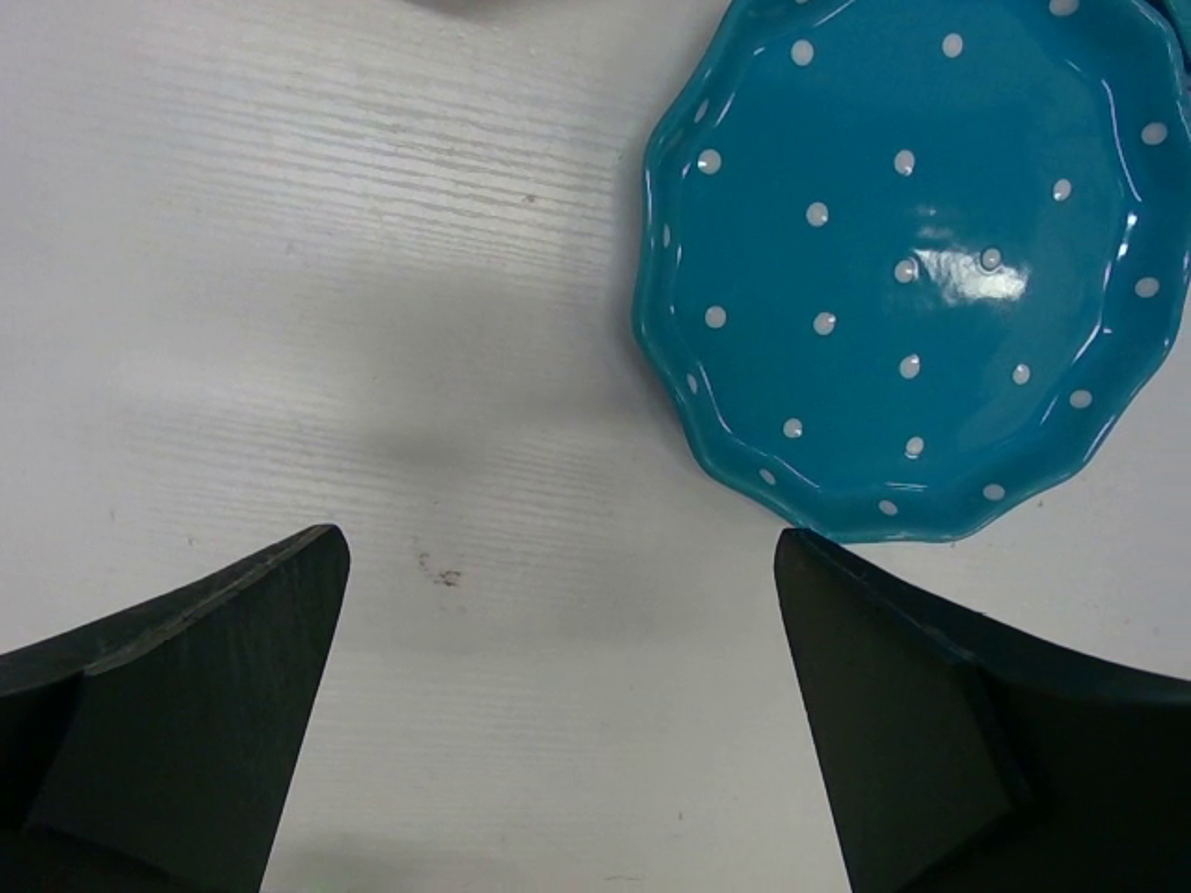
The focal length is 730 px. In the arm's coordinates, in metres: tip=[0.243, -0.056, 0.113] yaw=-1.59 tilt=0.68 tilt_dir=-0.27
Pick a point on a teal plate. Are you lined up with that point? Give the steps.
Teal plate: at (912, 283)
Where the gripper would land if lowered vertically: (513, 442)
Gap right in the picture ≈ 0.134 m
Gap up in the picture ≈ 0.054 m
Picture right, in the arm's axes = (cos(yaw), sin(yaw)) = (cos(-1.59), sin(-1.59)) = (-0.019, -1.000)
Picture up, in the arm's axes = (-sin(yaw), cos(yaw)) = (1.000, -0.019)
Move = gap right * picture right + gap up * picture up = 0.134 * (-0.019, -1.000) + 0.054 * (1.000, -0.019) = (0.051, -0.135) m
Goal = tip + move = (0.243, -0.056) + (0.051, -0.135) = (0.294, -0.191) m
Length of the move = sqrt(0.051^2 + (-0.135)^2) = 0.144 m
Lined up (within 0.02 m)? 0.144 >= 0.02, so no
